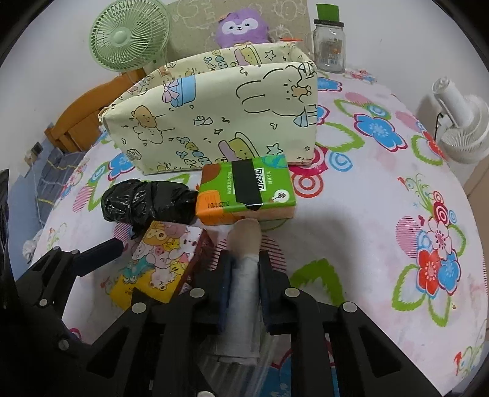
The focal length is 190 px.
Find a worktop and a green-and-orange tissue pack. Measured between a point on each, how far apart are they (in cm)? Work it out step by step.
Worktop: pixel (367, 220), depth: about 12.8 cm
Green-and-orange tissue pack: pixel (248, 189), depth: about 13.4 cm
Offset in the image plane: about 9.9 cm
Depth offset = 13.4 - 12.8 = 0.6 cm
Straight-line distance = sqrt(offset in the image plane^2 + depth offset^2) = sqrt(9.9^2 + 0.6^2) = 9.9 cm
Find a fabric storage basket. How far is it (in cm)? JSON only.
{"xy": [214, 122], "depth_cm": 13.4}
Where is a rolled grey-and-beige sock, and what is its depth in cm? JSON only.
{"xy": [244, 260], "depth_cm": 10.8}
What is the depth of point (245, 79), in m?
0.10
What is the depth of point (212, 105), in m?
0.12
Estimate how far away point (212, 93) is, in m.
0.11
